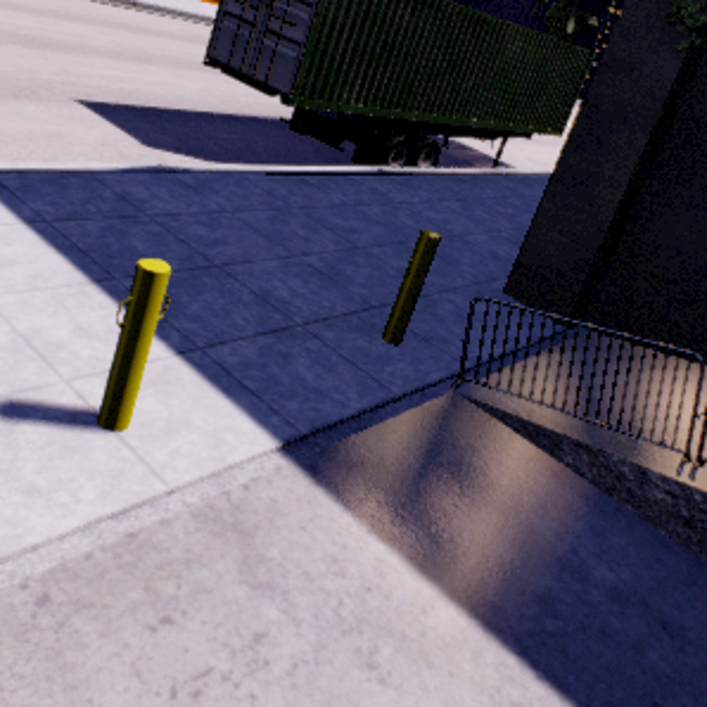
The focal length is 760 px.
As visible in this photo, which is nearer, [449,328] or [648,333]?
[449,328]

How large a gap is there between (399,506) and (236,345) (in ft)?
6.79

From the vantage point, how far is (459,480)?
6.09m

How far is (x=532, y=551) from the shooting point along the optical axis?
5.63 meters

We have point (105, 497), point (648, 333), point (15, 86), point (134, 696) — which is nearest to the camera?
point (134, 696)

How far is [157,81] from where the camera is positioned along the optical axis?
16.0 m

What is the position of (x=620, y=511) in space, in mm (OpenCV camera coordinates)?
(2161, 1206, 6464)

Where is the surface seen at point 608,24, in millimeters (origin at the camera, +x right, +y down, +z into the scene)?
(19240, -24809, 53550)

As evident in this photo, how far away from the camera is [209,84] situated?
1754cm

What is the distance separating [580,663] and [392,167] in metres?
11.7

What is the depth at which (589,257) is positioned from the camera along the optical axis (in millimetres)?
9303

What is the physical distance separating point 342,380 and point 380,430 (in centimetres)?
64

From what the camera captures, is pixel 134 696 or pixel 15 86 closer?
pixel 134 696

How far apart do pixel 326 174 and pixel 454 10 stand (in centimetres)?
444

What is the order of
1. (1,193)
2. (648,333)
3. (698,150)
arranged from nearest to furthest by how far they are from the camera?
1. (1,193)
2. (698,150)
3. (648,333)

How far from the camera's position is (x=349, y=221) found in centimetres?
1070

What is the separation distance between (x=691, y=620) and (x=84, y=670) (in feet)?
13.0

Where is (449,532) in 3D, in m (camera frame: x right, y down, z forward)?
(0.66, 1.17, 5.51)

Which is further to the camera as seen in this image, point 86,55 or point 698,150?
point 86,55

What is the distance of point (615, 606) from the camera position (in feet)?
17.8

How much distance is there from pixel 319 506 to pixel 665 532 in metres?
2.94

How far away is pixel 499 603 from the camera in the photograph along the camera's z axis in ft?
16.6

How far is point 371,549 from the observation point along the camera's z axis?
511cm
